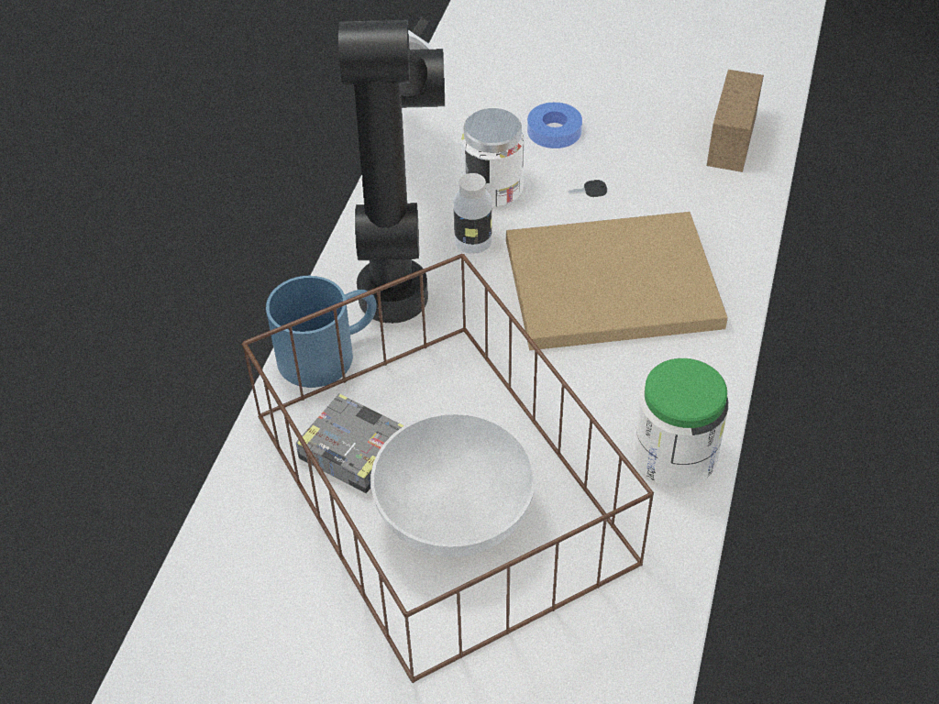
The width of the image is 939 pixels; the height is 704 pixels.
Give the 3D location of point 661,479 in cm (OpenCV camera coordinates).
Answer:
(19.2, 12.8, 131.2)

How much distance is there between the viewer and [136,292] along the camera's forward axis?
2.361m

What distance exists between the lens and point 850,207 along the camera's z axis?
2.479 metres

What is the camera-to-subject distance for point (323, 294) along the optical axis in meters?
1.419

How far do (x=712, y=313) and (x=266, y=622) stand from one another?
59.0cm

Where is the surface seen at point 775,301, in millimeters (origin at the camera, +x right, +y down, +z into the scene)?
(542, -90, 2323)

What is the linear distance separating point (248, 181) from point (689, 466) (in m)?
1.490

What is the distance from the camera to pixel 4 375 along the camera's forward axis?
2.237m

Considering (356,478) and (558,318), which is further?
(558,318)

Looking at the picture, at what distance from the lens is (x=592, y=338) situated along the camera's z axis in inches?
56.79

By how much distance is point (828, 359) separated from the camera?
7.320 feet

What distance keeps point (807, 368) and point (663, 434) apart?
1035mm

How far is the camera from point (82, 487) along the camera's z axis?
208.0 cm

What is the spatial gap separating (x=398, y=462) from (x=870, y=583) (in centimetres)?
95.1

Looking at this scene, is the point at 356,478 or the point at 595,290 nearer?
the point at 356,478

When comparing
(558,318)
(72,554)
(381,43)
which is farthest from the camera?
(72,554)

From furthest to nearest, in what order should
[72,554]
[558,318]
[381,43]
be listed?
[72,554] → [558,318] → [381,43]

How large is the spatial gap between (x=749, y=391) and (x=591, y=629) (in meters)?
0.339

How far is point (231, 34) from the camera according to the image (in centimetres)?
287.4

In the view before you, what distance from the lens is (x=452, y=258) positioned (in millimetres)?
1370

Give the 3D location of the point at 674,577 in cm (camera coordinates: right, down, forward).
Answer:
(19.6, 21.6, 125.2)

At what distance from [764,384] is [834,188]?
20.79 inches
